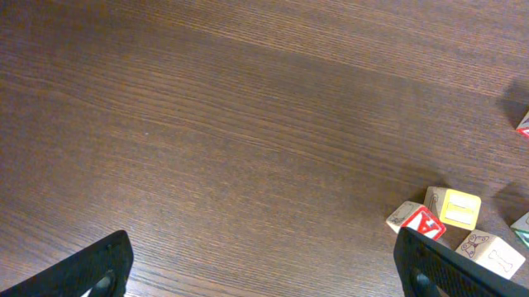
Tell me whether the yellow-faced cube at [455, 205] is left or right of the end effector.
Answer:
right
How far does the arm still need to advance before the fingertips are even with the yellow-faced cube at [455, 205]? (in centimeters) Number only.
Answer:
11.6
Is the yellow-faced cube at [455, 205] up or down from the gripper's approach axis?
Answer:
down
